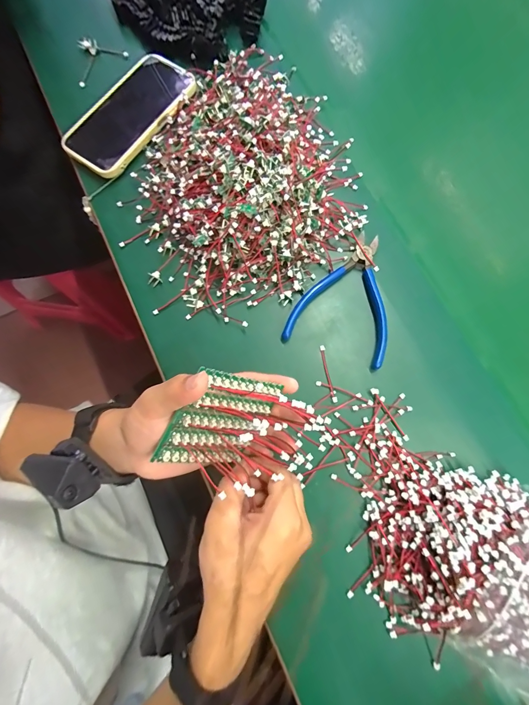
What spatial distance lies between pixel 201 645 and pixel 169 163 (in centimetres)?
43.4

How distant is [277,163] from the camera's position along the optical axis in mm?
333

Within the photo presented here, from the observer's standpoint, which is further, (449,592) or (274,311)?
(274,311)

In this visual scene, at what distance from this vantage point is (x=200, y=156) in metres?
0.348

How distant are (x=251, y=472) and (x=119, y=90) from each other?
1.543ft

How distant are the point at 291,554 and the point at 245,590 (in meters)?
0.038

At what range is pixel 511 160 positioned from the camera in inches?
29.76

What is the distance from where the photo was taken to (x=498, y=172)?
0.789m

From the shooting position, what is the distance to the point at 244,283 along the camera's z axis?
0.348 m

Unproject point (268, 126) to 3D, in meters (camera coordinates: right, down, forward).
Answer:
(0.005, -0.233, 0.341)

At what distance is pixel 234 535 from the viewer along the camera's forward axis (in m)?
0.233

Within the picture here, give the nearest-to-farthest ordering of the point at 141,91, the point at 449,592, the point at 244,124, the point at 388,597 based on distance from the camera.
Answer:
the point at 449,592 → the point at 388,597 → the point at 244,124 → the point at 141,91

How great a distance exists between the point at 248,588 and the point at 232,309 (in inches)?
9.58

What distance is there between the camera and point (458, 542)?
25.9 centimetres

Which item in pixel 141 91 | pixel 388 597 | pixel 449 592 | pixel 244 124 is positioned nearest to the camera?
pixel 449 592

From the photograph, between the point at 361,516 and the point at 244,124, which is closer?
the point at 361,516

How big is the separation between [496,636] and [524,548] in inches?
2.84

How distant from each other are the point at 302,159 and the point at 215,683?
1.491ft

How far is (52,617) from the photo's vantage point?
298 mm

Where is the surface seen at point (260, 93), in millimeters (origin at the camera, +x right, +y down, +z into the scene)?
(-4, -287, 366)

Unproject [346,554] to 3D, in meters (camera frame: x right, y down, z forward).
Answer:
(0.074, 0.183, 0.299)

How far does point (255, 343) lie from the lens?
0.352 meters

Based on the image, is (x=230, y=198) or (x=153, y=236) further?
(x=153, y=236)
